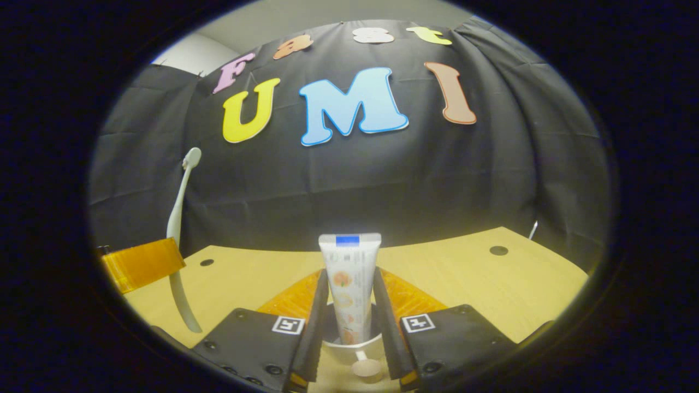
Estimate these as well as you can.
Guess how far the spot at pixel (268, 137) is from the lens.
around 52.5 centimeters
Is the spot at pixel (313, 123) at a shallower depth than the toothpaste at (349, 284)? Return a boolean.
false
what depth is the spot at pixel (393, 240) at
around 51.8 centimeters
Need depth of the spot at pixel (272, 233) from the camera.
around 58.4 centimeters
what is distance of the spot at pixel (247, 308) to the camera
around 20.8 centimeters
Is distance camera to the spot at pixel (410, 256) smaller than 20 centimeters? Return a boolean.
false
